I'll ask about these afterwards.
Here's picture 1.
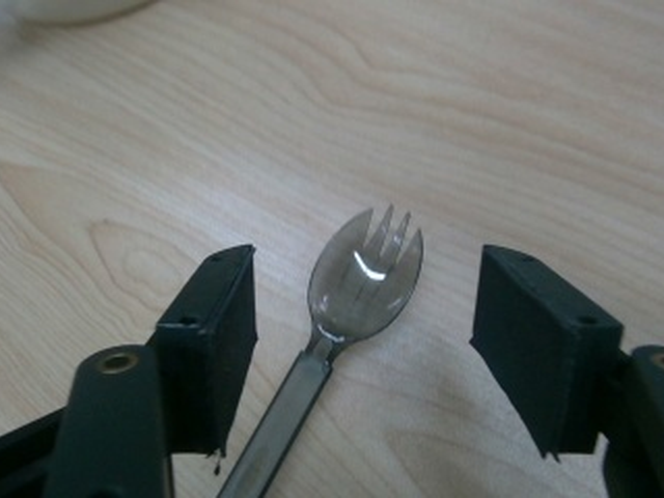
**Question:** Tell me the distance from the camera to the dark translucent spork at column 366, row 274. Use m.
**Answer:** Roughly 0.143 meters from the viewpoint.

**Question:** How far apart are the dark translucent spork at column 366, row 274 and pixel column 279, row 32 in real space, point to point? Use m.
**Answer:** Around 0.126 meters.

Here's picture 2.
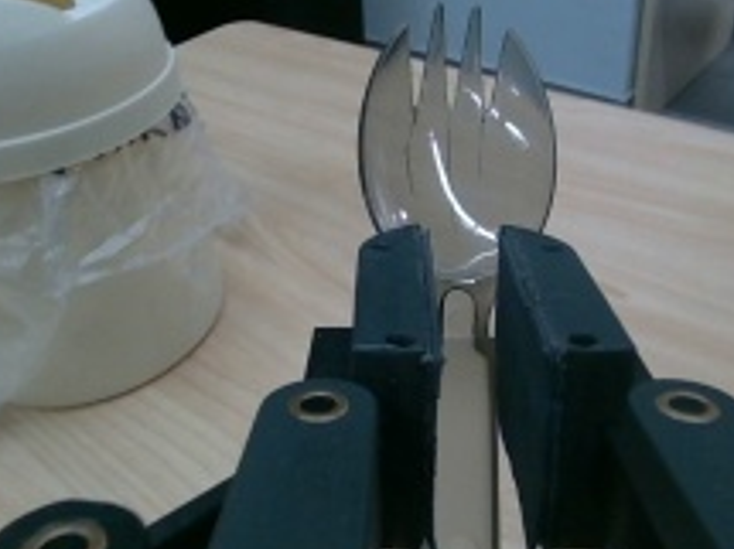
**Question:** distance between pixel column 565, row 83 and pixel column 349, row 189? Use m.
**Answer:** ~1.395 meters

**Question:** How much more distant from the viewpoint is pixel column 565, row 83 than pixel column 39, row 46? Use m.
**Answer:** 1.456 meters, approximately.

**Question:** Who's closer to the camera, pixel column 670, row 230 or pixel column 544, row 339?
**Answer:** Pixel column 544, row 339 sits closer.

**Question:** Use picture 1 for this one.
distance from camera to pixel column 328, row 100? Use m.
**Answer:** Pixel column 328, row 100 sits about 0.182 meters away.

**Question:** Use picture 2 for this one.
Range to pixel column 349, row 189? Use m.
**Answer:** 0.459 meters, roughly.

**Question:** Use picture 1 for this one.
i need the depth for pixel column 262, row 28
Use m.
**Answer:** Somewhere near 0.205 meters.

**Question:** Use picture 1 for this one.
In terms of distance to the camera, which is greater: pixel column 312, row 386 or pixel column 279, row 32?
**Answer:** Pixel column 279, row 32 is farther.

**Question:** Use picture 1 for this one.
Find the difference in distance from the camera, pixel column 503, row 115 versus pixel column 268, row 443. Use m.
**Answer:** Pixel column 503, row 115 is 0.045 meters farther back.

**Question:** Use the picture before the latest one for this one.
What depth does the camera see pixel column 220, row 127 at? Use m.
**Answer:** 0.181 meters from the camera.

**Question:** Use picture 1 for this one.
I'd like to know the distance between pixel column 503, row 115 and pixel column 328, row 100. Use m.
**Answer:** It's about 0.068 meters.

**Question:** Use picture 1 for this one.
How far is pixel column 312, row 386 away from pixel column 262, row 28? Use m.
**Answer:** ~0.161 meters

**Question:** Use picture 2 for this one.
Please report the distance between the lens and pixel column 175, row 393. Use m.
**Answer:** Estimated at 0.340 meters.

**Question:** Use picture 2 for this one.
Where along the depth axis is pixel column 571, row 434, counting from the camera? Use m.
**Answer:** 0.076 meters, roughly.

